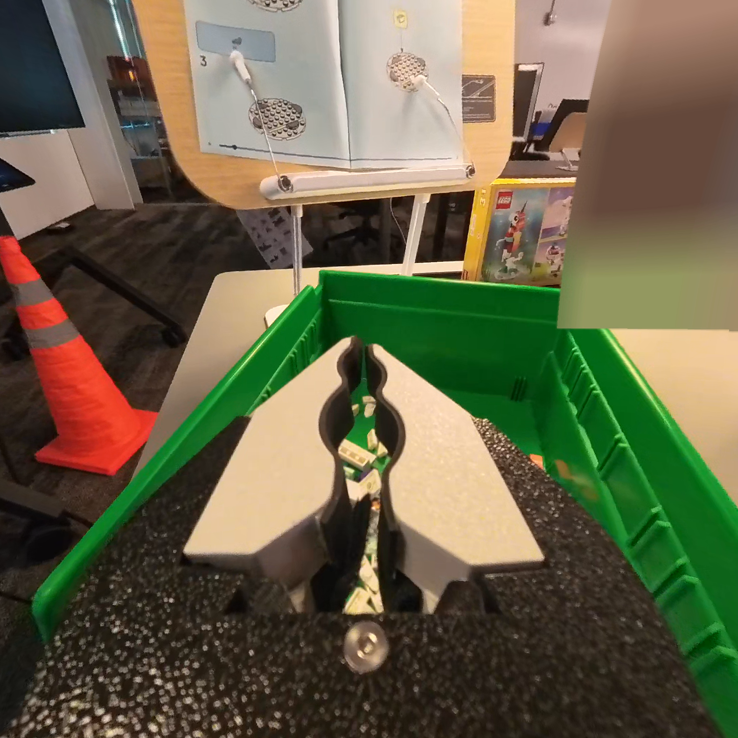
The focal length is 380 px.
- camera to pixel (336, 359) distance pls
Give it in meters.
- 0.119 meters
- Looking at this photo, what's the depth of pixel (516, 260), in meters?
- 0.548 meters
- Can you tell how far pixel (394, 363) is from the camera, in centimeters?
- 11.9 centimeters
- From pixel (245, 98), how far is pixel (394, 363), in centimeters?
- 29.2 centimeters
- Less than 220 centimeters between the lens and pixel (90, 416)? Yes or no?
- yes
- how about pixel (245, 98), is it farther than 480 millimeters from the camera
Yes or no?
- no
